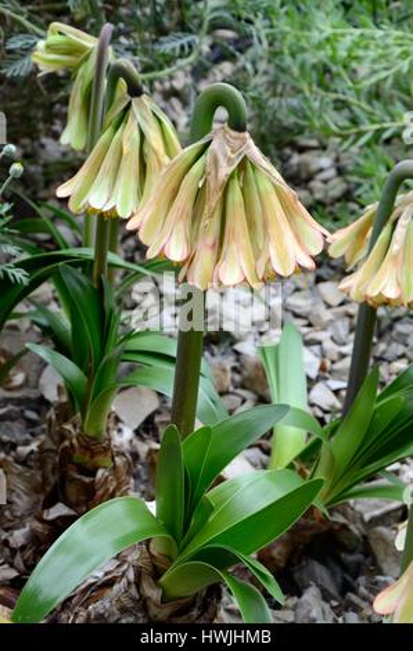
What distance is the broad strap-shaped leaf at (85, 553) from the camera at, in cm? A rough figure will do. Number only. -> 138
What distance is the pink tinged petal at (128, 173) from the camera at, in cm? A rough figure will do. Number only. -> 149
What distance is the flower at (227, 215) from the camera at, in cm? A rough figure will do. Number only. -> 133
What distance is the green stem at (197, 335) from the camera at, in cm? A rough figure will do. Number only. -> 144
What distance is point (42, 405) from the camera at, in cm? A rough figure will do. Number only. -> 200
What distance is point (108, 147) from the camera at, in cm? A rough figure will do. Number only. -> 150
